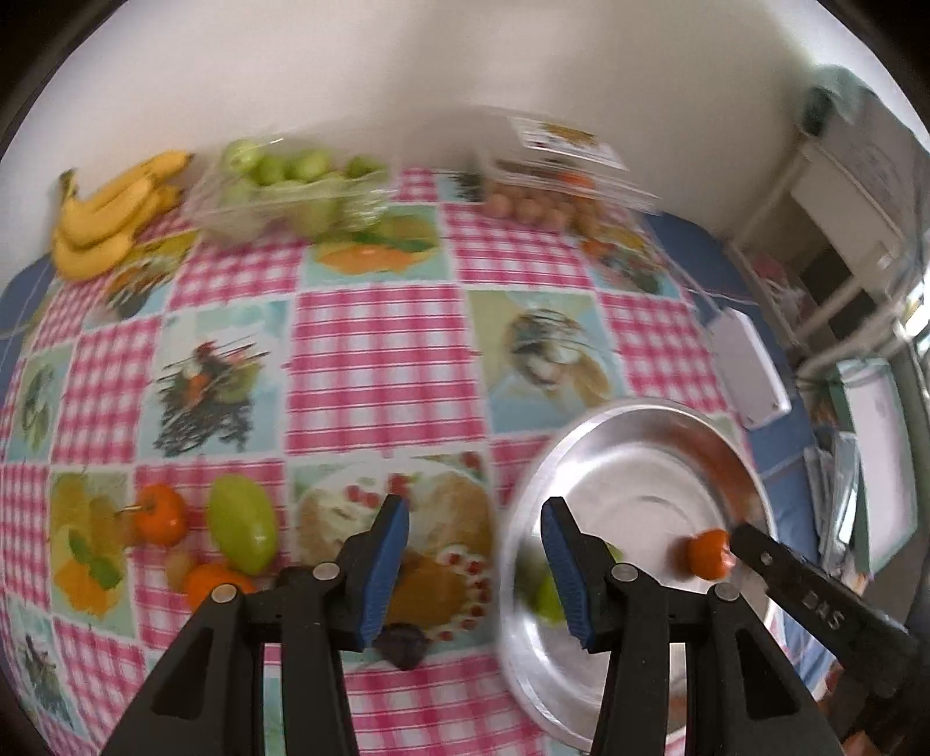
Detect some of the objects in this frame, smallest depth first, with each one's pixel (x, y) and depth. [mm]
- orange fruit: [199, 583], 119 mm
- green fruit: [241, 519], 141 mm
- dark purple fruit: [404, 645], 143 mm
- green fruit: [546, 603], 160 mm
- orange fruit: [709, 557], 185 mm
- clear plastic fruit container: [233, 207], 191 mm
- green fruit: [243, 191], 201 mm
- green fruit: [240, 156], 213 mm
- silver metal bowl: [644, 477], 225 mm
- clear plastic fruit container: [534, 170], 241 mm
- green fruit: [271, 169], 249 mm
- green fruit: [310, 166], 254 mm
- green fruit: [360, 166], 265 mm
- brown egg: [496, 206], 300 mm
- brown egg: [528, 211], 305 mm
- brown egg: [554, 220], 310 mm

